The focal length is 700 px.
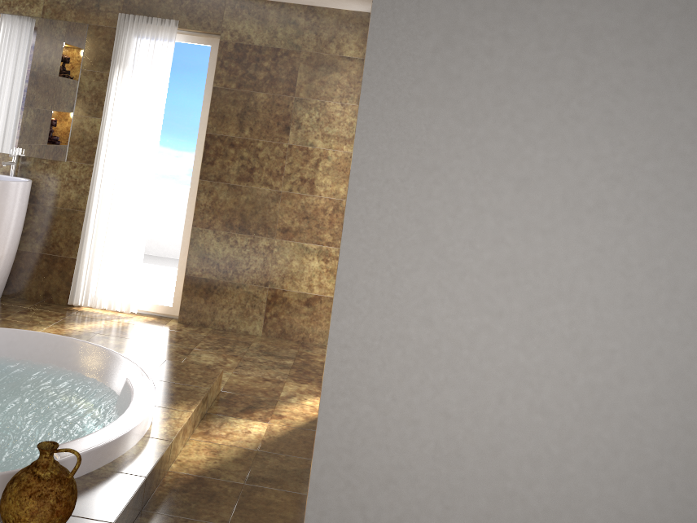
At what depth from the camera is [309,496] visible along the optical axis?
157cm

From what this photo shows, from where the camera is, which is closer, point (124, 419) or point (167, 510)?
point (167, 510)

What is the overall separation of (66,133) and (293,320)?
7.35 ft

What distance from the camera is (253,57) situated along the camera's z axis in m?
5.16

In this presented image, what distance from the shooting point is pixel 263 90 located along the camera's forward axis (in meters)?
5.20

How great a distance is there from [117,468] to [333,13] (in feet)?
11.3

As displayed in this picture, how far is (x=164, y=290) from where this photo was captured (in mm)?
6543

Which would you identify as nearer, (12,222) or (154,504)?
(154,504)

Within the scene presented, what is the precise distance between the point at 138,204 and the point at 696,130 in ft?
14.9

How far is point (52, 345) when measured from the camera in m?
4.11

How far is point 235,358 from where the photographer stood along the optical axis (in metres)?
4.90

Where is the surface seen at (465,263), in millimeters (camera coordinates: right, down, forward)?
(238, 2, 1485)

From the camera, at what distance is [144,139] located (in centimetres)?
527

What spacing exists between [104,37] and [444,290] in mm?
4588

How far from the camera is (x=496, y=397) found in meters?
1.52

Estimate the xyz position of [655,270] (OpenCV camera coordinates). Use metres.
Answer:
(0.62, 0.02, 1.47)

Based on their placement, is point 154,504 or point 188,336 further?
point 188,336

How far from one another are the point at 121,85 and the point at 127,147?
476mm

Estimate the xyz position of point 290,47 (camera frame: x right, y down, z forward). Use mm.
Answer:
(-442, -1591, 5139)

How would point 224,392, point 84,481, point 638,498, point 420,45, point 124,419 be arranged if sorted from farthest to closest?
point 224,392, point 124,419, point 84,481, point 638,498, point 420,45

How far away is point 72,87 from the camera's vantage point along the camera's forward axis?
207 inches

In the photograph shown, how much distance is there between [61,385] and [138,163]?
1993 millimetres

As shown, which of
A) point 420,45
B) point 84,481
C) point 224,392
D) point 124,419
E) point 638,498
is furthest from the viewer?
point 224,392
